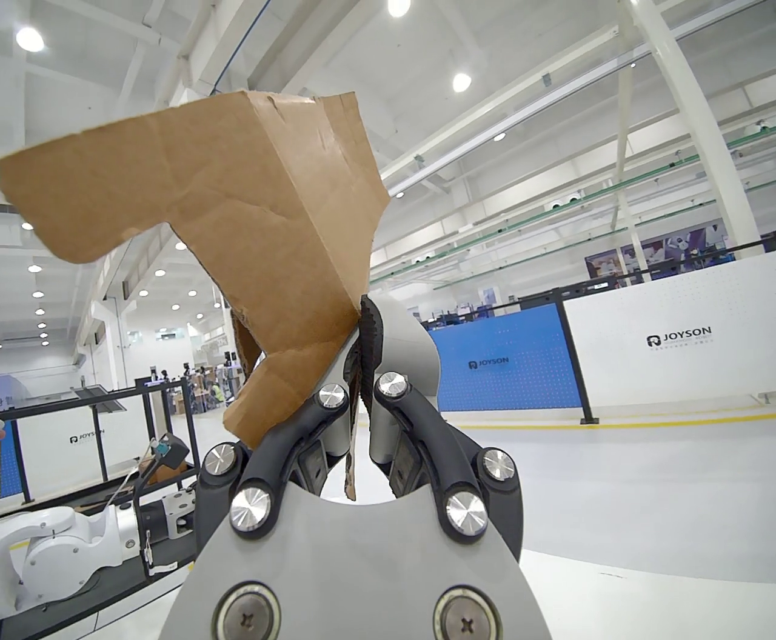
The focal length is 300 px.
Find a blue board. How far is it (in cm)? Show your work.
Position in the image: (513, 360)
Endpoints: (499, 316), (510, 409)
Span in pixels = √((510 − 499)² + (409 − 316)²) = 94 px
Physical span ≈ 88.3 cm
Depth = focal length × physical span / span in pixels = 300 × 88.3 / 94 = 281.8 cm
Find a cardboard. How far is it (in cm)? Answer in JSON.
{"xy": [270, 185], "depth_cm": 9.1}
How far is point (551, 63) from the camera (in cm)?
292.4
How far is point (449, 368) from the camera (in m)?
3.036
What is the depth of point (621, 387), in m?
2.152
